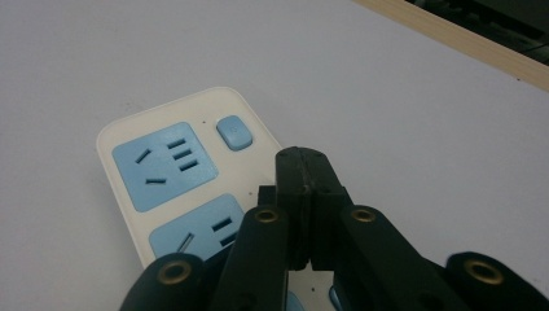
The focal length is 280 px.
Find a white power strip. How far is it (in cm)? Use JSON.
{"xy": [170, 188], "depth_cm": 11.2}
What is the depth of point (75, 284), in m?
0.114
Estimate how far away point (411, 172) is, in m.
0.167
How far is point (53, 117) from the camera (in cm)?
15.8
